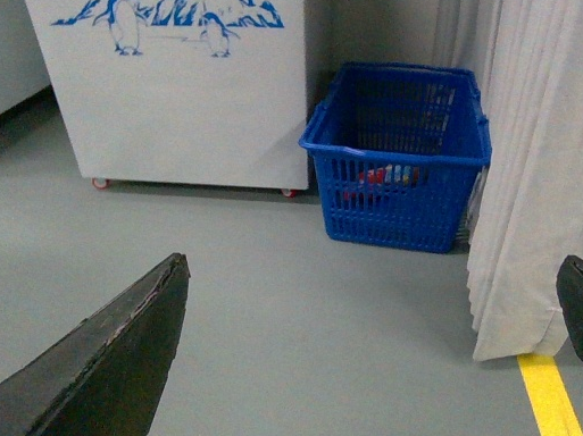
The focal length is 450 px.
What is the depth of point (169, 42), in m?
0.806
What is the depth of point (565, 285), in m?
0.097
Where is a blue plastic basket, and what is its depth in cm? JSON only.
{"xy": [375, 184], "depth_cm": 82.2}
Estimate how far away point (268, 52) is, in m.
0.803
